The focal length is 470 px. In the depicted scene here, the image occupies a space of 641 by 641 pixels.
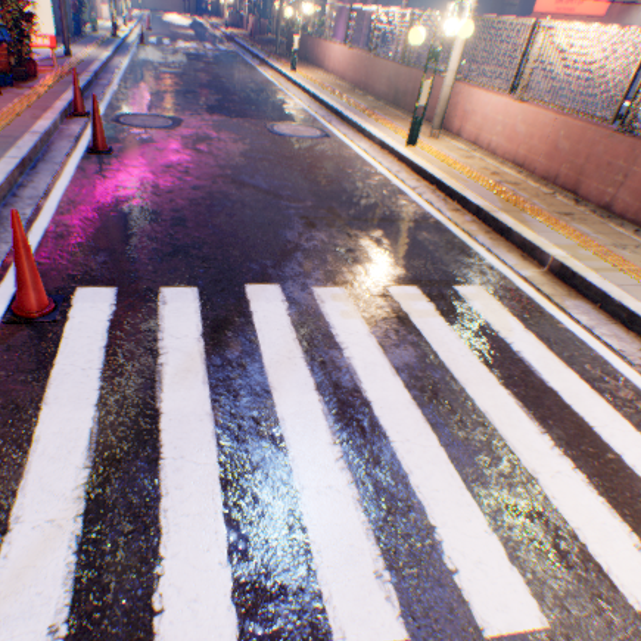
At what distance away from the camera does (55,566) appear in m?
2.05

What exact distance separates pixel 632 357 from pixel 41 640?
4.83 metres

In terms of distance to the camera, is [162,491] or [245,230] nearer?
[162,491]

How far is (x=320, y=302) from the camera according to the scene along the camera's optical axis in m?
4.46

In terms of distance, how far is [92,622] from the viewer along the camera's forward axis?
74.7 inches

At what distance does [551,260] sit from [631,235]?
6.17 ft

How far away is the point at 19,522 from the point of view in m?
2.18

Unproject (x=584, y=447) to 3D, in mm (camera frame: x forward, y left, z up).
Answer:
(3410, -1764, -862)

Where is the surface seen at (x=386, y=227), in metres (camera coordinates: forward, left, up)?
(6.36, -0.83, 1.22)

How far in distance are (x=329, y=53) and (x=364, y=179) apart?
1331cm

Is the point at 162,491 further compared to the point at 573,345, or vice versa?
the point at 573,345

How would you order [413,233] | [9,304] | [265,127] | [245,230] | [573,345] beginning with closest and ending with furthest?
[9,304]
[573,345]
[245,230]
[413,233]
[265,127]

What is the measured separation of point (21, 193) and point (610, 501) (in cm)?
654

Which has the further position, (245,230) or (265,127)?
(265,127)

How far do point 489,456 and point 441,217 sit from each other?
454cm

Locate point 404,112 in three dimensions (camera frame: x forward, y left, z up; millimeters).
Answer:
(13003, -2154, 5528)

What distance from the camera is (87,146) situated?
7.54 meters

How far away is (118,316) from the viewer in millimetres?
3756

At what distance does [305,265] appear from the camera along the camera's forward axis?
5.06 m

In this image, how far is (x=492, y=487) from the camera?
296 centimetres

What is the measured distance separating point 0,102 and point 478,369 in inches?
382

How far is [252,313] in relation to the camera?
4127 mm

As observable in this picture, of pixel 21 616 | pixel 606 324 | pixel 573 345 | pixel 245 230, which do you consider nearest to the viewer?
pixel 21 616
